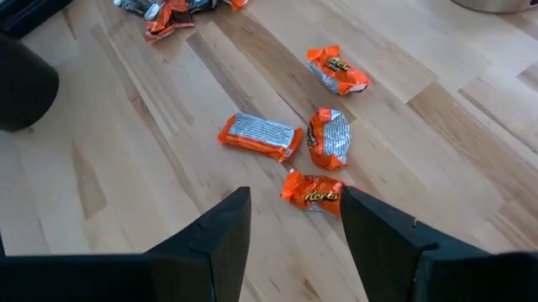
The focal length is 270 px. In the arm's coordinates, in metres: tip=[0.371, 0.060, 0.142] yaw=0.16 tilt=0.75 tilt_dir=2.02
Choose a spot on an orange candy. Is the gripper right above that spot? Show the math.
Orange candy: at (345, 80)
Spot straight below the gripper: (329, 226)
Offset right in the image ≈ 0.026 m
Offset up in the image ≈ 0.135 m
Image right, in the arm's axes = (cos(yaw), sin(yaw)) = (cos(0.16), sin(0.16)) = (0.987, 0.159)
Image up, in the arm's axes = (-sin(yaw), cos(yaw)) = (-0.159, 0.987)
Move = offset right · image right + offset up · image up = 0.026 · (0.987, 0.159) + 0.135 · (-0.159, 0.987) = (0.004, 0.137) m
New position = tip + move = (0.371, 0.060) + (0.004, 0.137) = (0.375, 0.197) m
Length of the move = √(0.004² + 0.137²) = 0.137 m
Lined up (within 0.02 m)? 0.137 ≥ 0.02, so no
